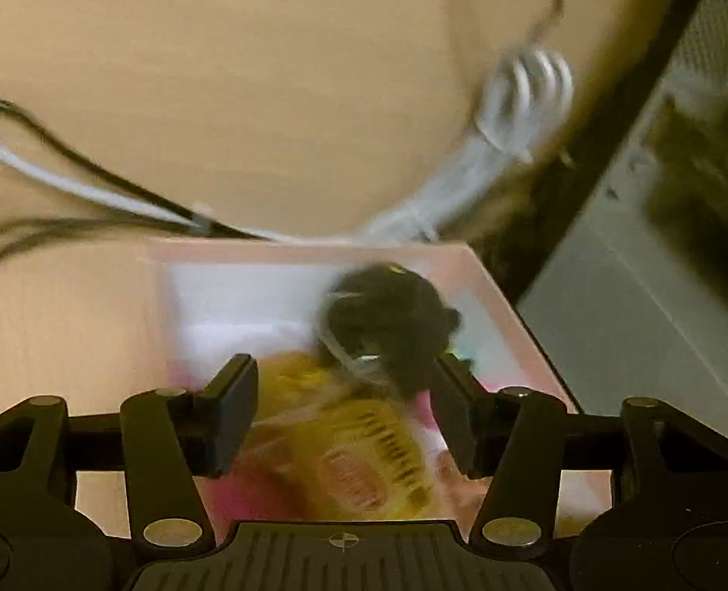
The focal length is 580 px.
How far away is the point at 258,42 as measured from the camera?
0.936ft

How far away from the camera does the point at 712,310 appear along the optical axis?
0.923 feet

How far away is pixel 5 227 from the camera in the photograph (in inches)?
11.87

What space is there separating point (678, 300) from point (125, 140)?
324 millimetres

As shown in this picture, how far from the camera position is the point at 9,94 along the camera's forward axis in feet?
0.82

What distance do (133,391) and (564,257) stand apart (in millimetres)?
272

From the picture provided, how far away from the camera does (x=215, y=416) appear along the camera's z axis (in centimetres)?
10.4

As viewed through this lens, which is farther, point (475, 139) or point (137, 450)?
point (475, 139)

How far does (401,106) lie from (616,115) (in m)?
0.15

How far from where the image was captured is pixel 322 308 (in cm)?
31.5

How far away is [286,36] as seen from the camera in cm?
28.9

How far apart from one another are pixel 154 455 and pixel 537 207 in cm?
36.9

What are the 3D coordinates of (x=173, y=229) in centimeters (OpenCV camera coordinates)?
(-12.0, -4.0, 35.1)

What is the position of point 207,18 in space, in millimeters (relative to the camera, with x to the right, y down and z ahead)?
(-80, -141, 265)

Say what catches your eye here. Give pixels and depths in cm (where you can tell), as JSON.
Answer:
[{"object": "box", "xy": [493, 289], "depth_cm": 32.9}, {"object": "packet", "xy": [340, 458]}, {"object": "plush", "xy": [386, 320]}]

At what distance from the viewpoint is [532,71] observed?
321mm

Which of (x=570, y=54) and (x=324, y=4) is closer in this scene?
(x=324, y=4)

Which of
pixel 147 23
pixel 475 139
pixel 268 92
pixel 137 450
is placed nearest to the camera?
pixel 137 450
